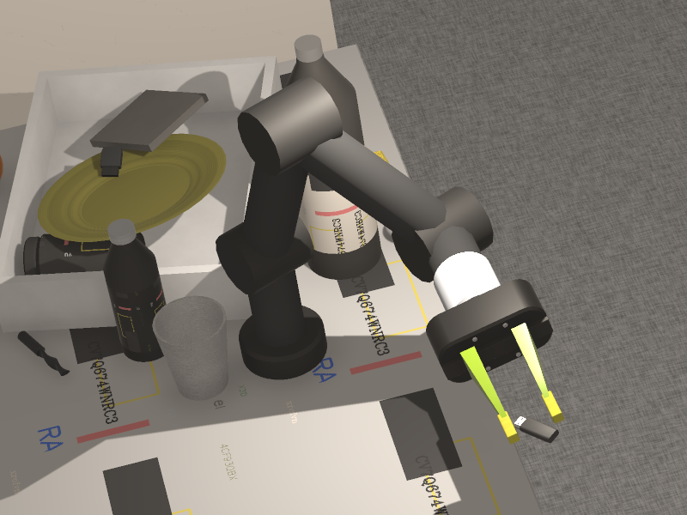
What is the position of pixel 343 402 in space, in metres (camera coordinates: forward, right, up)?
(3.302, 0.000, -0.161)

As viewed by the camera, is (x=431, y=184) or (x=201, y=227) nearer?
(x=201, y=227)

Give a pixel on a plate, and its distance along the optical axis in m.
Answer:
(135, 189), 3.538 m

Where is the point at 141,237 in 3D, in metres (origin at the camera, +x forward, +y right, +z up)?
(3.484, -0.236, 0.024)

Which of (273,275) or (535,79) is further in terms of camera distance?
(535,79)

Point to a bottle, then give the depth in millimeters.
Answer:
(133, 291), 3328 millimeters

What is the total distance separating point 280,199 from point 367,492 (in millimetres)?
331

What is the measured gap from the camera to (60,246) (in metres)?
3.467

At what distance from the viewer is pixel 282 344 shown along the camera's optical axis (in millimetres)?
3332

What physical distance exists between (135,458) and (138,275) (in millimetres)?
205

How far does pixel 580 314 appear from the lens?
4.576 metres

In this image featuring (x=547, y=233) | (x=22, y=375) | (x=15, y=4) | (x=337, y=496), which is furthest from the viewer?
(x=547, y=233)

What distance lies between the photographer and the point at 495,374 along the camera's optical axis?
14.760 feet

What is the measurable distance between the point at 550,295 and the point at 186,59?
0.805 metres

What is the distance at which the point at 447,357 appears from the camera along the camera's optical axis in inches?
119.04

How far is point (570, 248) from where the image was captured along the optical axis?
4.695 m

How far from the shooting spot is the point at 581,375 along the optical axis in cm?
447.3

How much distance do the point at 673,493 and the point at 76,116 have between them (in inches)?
42.78

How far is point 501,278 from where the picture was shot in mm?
4663
